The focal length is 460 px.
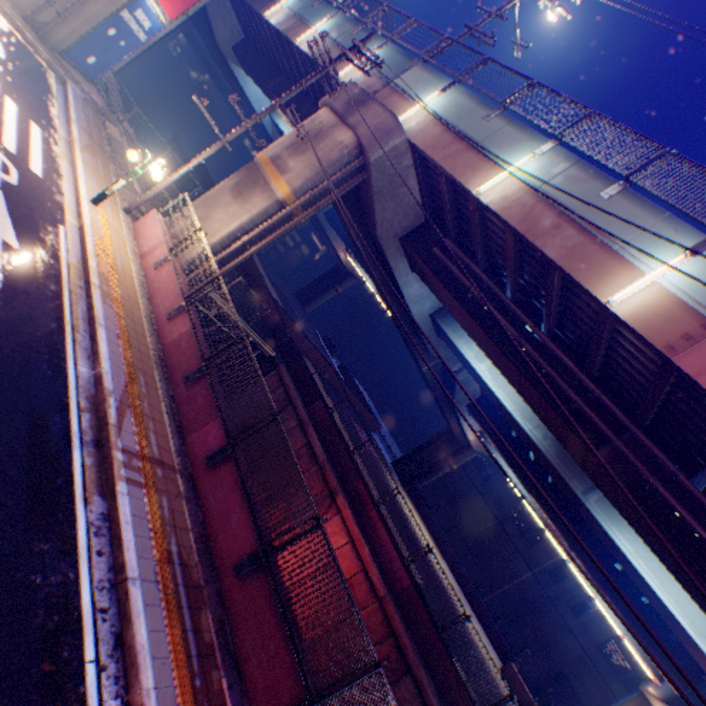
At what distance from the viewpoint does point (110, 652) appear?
5.41 meters

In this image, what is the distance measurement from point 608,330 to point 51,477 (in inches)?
461

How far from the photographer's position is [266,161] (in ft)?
55.0

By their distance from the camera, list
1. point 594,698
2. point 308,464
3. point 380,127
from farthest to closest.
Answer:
point 594,698 → point 308,464 → point 380,127

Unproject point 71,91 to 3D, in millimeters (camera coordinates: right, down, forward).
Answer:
(-11310, -10461, 18210)

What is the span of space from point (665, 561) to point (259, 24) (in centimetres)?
3273

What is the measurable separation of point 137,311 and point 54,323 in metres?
3.21

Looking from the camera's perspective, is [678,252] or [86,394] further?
[678,252]

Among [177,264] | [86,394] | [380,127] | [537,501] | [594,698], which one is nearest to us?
[86,394]

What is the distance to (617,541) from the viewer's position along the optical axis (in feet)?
50.5

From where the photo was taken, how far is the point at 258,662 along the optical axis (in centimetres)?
697

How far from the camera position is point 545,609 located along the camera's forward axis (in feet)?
142

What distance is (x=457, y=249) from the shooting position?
16.5 meters

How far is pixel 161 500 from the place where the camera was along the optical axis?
25.6ft

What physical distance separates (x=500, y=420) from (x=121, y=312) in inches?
995

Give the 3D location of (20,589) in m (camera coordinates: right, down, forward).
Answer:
(-3.73, 2.66, 4.89)

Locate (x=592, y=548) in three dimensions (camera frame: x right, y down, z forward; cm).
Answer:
(1298, 1066, 2491)

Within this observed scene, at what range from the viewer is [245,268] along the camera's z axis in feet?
95.5

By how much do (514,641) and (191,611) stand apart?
45.8 meters

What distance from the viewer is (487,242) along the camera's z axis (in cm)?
1483

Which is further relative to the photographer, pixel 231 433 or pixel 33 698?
pixel 231 433

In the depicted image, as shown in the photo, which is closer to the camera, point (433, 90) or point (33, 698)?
point (33, 698)

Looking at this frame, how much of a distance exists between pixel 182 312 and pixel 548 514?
23.9 metres
